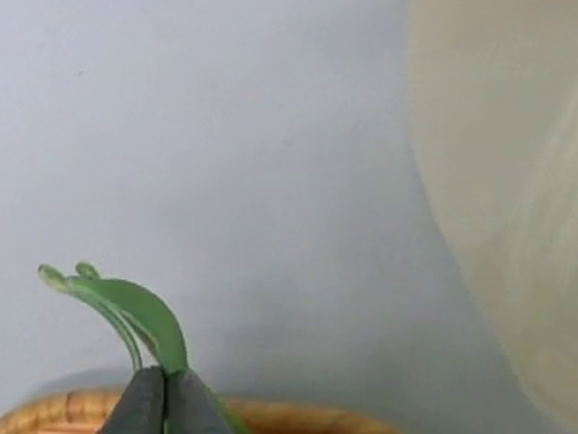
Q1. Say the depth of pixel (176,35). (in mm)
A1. Approximately 317 millimetres.

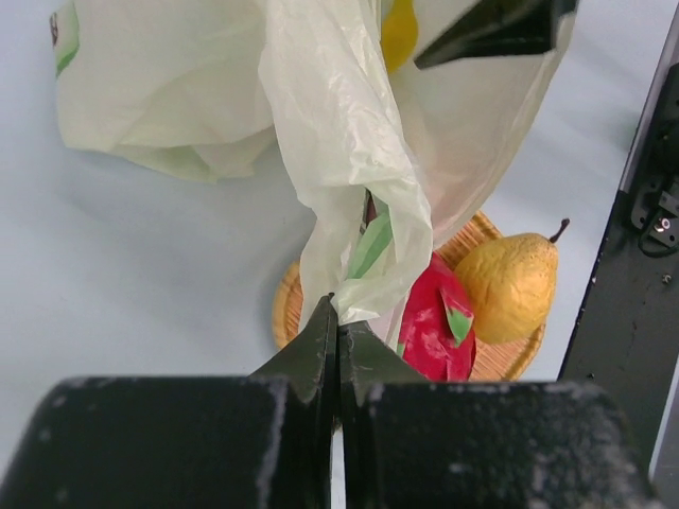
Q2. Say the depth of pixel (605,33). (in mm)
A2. Approximately 428 millimetres.

